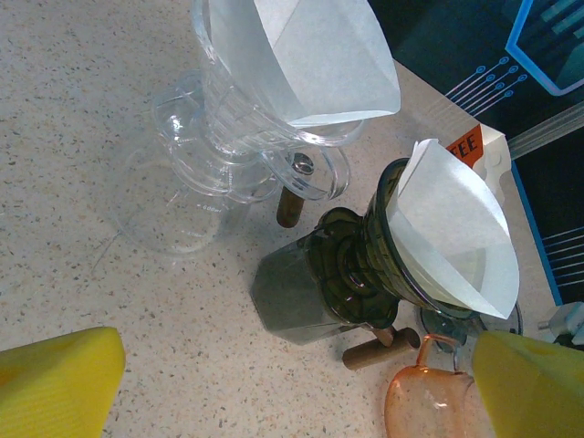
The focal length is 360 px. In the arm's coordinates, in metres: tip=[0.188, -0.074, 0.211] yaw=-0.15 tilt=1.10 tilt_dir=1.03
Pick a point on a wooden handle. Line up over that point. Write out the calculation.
Wooden handle: pixel (370, 353)
Spot straight below the gripper: (121, 383)
Gap right in the picture ≈ 0.189 m
Gap up in the picture ≈ 0.030 m
Picture right, in the arm's axes = (cos(yaw), sin(yaw)) = (cos(-0.15), sin(-0.15)) = (0.989, -0.149)
Picture up, in the arm's axes = (-sin(yaw), cos(yaw)) = (0.149, 0.989)
Move = gap right × picture right + gap up × picture up = 0.189 × (0.989, -0.149) + 0.030 × (0.149, 0.989) = (0.191, 0.002) m
Target = tip + move = (0.188, -0.074) + (0.191, 0.002) = (0.379, -0.072) m
Length of the move = √(0.191² + 0.002²) = 0.191 m
Lined up to begin with (within 0.02 m)? 0.191 ≥ 0.02, so no
